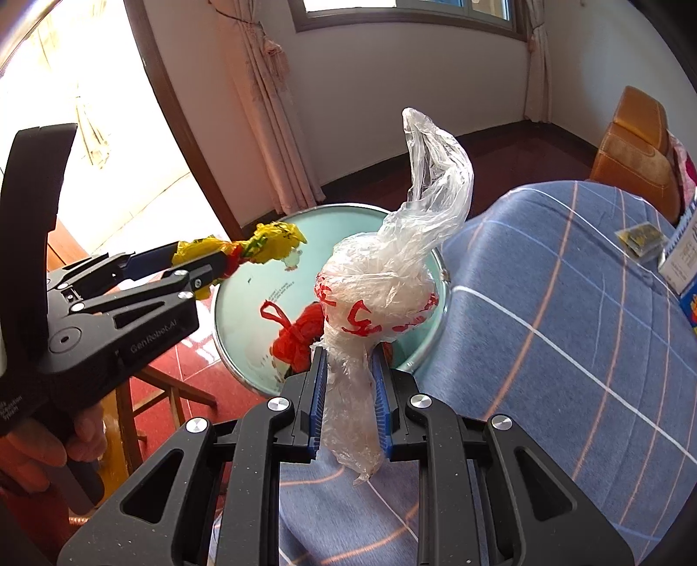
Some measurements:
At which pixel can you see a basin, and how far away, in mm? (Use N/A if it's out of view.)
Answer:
(244, 305), 283 millimetres
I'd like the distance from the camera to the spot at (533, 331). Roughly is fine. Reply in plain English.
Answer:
The depth of the spot at (533, 331) is 159 millimetres.
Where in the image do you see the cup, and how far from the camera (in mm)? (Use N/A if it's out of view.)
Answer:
N/A
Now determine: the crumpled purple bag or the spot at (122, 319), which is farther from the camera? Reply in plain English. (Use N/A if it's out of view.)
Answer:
N/A
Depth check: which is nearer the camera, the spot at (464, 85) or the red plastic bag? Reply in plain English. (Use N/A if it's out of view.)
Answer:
Of the spot at (464, 85) and the red plastic bag, the lower depth value goes to the red plastic bag.
